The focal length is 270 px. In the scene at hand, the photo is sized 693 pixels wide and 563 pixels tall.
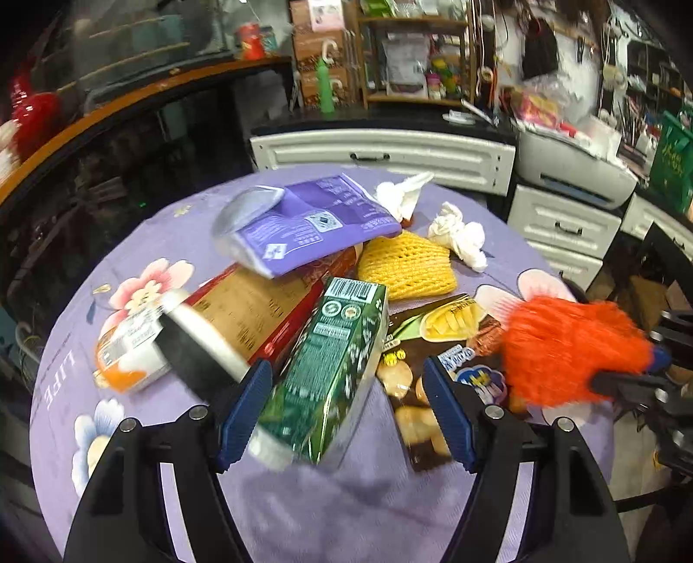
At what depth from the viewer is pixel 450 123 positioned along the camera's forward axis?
1.806ft

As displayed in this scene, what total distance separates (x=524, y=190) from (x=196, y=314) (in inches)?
30.82

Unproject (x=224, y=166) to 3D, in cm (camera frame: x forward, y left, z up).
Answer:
(119.5, 65.6, 66.1)

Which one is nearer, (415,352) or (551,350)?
(551,350)

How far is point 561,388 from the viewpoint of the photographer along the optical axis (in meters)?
0.09

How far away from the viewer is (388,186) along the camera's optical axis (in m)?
0.27

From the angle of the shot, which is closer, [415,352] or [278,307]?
[278,307]

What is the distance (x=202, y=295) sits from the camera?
5.65 inches

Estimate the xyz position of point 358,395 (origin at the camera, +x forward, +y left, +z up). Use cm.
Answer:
(14.6, -0.6, -6.0)

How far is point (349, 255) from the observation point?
0.724 ft

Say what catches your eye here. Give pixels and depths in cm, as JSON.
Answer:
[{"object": "green carton", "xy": [329, 372], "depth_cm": 13.9}, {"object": "cup", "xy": [199, 343], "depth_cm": 12.3}]

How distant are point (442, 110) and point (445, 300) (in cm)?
74.3

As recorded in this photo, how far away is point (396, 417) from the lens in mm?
160

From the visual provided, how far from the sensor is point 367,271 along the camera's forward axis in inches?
8.61

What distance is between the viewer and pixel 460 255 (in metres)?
0.23

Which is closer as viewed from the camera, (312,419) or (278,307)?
(312,419)

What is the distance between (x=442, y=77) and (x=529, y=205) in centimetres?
51.2

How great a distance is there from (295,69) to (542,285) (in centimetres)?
106.1
